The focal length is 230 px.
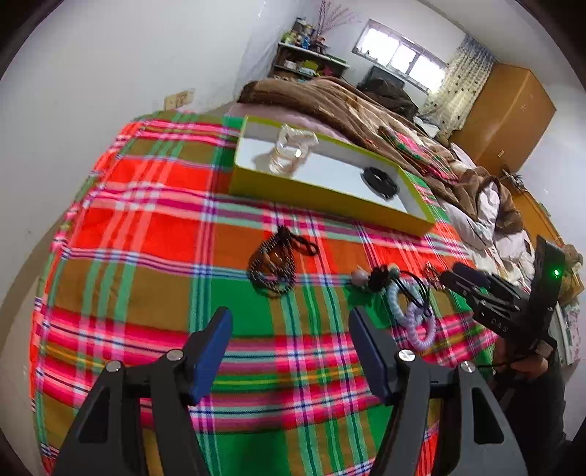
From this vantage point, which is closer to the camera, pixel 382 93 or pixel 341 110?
pixel 341 110

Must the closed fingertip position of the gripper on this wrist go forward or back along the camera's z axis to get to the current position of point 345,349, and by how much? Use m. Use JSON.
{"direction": "forward", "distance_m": 0.026}

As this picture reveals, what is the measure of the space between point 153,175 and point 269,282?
0.163 m

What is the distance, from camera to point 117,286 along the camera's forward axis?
0.395ft

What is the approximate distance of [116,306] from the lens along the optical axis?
0.113 meters

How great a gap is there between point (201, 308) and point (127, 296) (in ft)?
0.178

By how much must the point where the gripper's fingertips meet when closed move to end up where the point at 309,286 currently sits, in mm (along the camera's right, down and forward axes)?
(16, -7, 50)

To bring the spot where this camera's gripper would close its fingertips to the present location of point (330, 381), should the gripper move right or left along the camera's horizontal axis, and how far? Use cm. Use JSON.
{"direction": "right", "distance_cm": 2.9}

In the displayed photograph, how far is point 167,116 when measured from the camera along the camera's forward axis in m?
0.273

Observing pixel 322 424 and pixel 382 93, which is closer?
pixel 322 424

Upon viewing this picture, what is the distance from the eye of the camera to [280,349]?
14.2cm

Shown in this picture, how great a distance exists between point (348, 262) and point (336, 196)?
6.9cm

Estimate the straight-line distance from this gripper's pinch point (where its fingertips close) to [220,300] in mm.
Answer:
51

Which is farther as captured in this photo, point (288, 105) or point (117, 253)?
point (288, 105)

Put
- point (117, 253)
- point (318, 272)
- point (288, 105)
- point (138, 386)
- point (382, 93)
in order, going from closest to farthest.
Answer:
point (138, 386) → point (117, 253) → point (318, 272) → point (288, 105) → point (382, 93)

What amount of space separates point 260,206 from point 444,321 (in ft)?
0.809

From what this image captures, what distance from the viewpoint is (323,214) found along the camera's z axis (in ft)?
0.792

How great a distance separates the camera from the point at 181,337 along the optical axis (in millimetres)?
123

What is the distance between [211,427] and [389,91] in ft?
8.534

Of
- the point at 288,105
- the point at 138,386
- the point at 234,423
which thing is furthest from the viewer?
the point at 288,105

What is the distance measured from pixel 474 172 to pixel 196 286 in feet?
3.969

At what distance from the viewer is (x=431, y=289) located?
23.5 centimetres

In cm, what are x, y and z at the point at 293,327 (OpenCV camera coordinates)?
(0.3, 5.4, 15.5)

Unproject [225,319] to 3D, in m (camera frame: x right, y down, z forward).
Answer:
(-0.032, 0.034, 0.105)

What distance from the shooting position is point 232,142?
27.8 centimetres

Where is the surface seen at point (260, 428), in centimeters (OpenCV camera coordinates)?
(-1.8, 10.8, 10.5)

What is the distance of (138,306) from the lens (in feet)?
0.397
